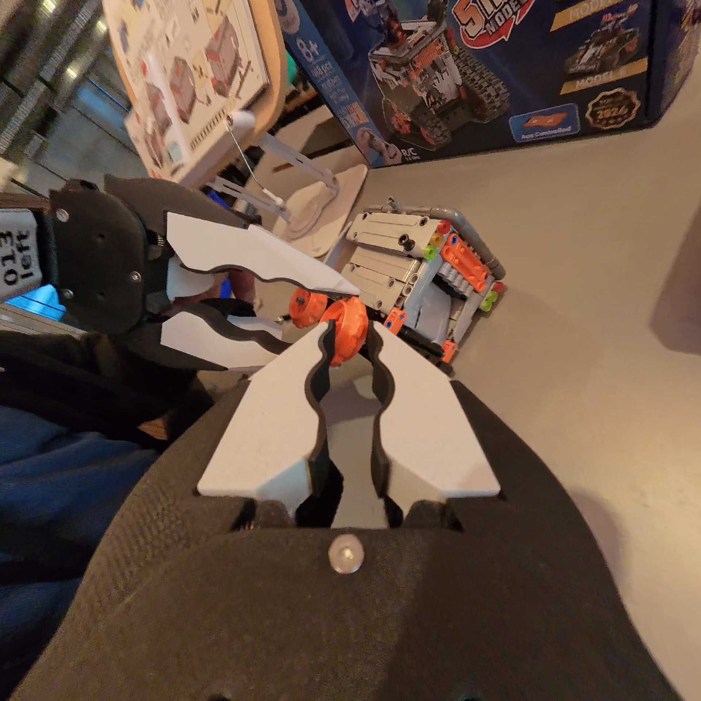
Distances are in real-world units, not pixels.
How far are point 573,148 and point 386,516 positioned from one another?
0.332 m

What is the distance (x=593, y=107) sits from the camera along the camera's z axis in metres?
0.218

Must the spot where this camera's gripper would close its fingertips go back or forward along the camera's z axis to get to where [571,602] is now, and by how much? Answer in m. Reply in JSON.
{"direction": "back", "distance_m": 0.105}

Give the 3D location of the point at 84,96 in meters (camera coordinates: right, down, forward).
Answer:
(-4.147, -3.959, 4.591)

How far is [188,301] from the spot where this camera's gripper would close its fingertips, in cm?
11.7

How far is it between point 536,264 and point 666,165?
9.3 cm

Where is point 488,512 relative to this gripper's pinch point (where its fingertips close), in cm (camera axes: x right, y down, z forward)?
(2.7, 4.8, -9.3)

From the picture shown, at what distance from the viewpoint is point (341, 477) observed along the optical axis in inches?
10.26

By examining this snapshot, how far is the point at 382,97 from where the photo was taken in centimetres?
31.5

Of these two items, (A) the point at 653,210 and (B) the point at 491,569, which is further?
(A) the point at 653,210

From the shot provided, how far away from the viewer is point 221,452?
71 mm

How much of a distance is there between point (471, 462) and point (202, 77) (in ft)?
1.529

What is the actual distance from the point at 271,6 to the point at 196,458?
15.10 inches

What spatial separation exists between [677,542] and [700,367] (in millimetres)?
85

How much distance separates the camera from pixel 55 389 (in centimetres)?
30.0

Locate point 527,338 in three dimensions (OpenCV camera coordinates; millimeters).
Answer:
(125, -9, 207)

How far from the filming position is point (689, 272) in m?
0.166

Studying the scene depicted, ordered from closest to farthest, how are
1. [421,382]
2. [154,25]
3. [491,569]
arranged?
[491,569] < [421,382] < [154,25]

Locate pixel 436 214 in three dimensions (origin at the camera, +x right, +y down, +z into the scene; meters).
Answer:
(0.051, -0.080, 0.174)

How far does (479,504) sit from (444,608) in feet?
0.074

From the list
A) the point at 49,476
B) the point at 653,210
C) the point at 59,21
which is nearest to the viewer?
the point at 653,210

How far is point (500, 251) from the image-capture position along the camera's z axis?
0.248 metres

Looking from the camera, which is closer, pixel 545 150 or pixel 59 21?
pixel 545 150

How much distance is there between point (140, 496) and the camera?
0.062 m

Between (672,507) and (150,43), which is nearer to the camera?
(672,507)

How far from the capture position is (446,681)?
0.123ft

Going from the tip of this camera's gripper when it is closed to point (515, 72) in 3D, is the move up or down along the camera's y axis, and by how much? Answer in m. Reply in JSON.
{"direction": "up", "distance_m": 0.197}
